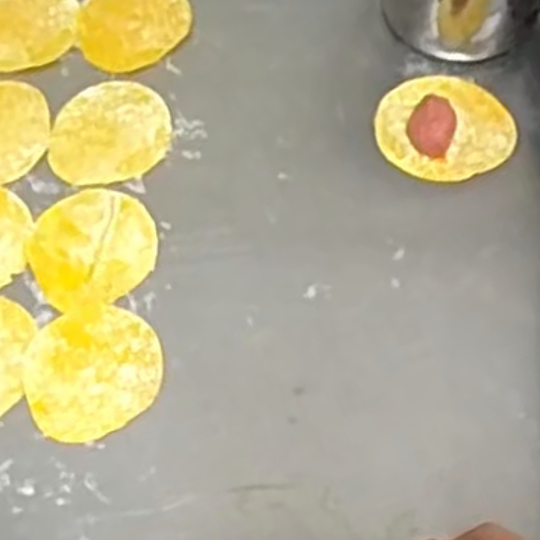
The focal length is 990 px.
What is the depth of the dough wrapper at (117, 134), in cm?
67.2
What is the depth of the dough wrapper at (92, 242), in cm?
63.4
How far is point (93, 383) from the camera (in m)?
0.59
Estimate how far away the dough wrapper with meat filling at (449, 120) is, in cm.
65.2
